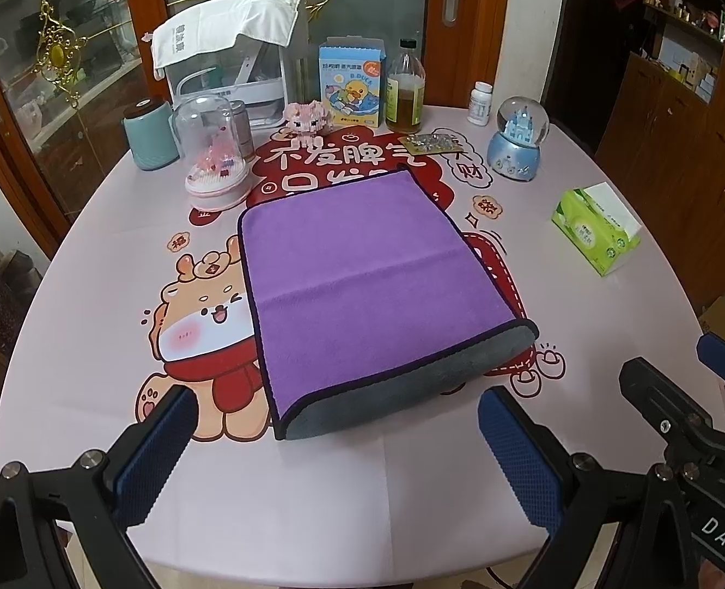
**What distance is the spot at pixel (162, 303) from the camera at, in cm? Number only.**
36.5

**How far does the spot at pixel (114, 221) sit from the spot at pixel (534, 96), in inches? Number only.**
40.9

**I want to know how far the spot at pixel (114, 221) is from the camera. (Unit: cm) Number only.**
45.6

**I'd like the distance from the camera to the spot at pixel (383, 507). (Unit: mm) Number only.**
252

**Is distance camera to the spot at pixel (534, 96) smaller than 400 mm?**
no

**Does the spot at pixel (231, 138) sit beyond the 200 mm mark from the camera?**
yes

